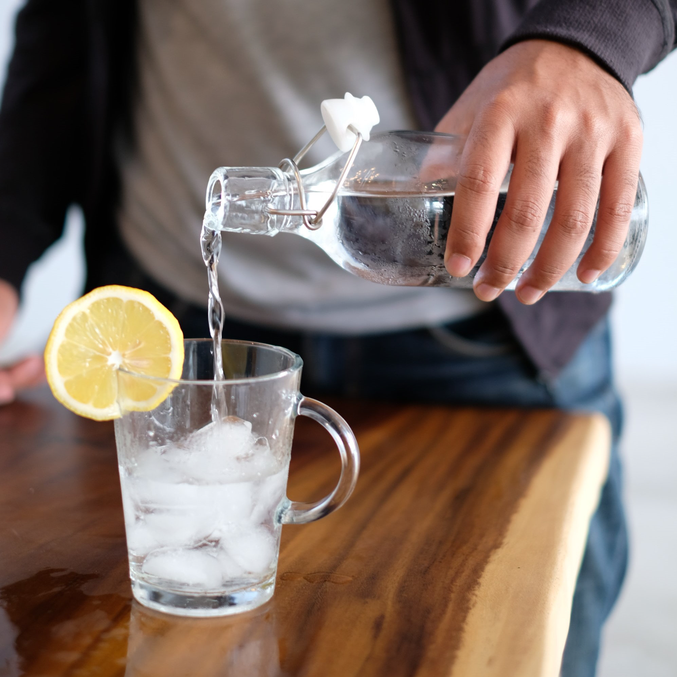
### Distance of the point at (311,491) from the lens?
About 639 millimetres

### how far is it the clear glass mug at (217,477) to the ice cube at (185,568)
About 41 millimetres

### Estimate the distance from the camera to the glass bottle at (384,211).
About 580 millimetres

